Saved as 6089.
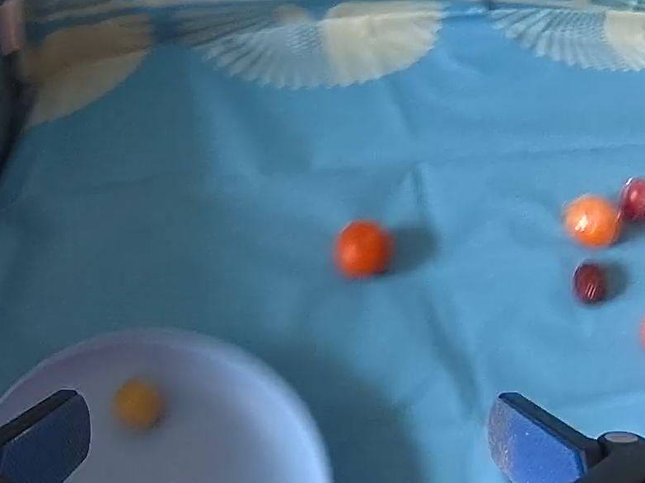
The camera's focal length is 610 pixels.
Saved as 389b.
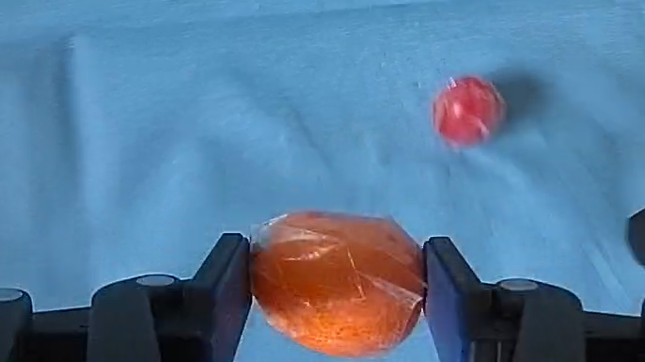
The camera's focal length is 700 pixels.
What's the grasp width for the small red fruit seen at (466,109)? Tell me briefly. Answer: It measures about 3.2 cm.
